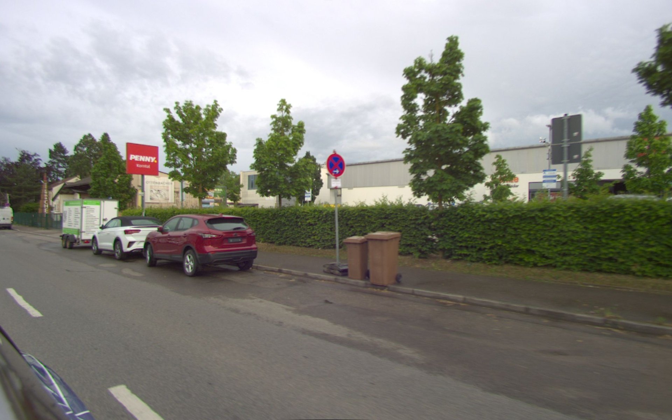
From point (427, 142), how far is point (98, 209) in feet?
50.2

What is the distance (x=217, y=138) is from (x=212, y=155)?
1118 millimetres

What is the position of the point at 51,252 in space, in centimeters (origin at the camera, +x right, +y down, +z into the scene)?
(-1183, 181, 1481)

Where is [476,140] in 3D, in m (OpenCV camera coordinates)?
(3.72, -1.70, 8.90)

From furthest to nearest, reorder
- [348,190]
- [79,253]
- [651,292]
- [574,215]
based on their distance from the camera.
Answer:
[348,190] > [79,253] > [574,215] > [651,292]

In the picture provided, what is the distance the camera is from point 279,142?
46.7 feet

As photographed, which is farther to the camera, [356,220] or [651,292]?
[356,220]

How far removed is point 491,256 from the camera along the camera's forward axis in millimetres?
8676

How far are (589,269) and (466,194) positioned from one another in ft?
10.6

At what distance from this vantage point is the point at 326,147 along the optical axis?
8580 mm

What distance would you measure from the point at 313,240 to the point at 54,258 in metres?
9.43

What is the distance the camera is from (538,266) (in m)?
8.07

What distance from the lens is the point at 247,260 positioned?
369 inches

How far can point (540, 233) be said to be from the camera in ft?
26.1

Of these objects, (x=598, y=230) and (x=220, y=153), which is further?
(x=220, y=153)

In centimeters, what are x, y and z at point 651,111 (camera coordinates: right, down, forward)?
(1825, -541, 1989)

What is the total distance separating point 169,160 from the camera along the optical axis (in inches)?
720

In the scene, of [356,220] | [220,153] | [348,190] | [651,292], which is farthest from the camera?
[348,190]

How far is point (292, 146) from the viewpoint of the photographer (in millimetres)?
13954

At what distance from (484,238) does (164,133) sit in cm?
1651

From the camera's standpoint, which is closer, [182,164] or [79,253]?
[79,253]

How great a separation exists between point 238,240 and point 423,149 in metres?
5.87

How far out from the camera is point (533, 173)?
34.2 meters
